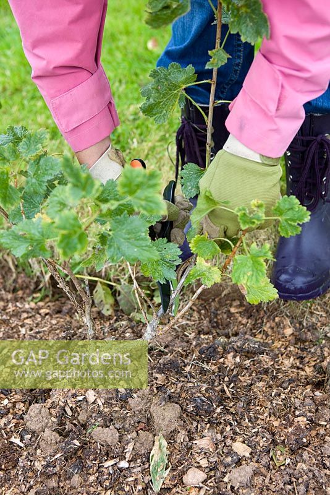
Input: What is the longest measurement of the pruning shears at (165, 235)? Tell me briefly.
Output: That's around 213 mm.
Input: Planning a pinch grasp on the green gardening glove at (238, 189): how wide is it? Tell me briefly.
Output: I'd put it at 104 mm.
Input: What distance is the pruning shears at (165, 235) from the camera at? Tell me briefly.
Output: Somewhere near 1016 mm.
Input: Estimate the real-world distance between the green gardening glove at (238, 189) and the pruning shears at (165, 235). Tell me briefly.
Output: ~134 mm
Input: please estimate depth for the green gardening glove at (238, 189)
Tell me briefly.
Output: The depth is 936 mm.
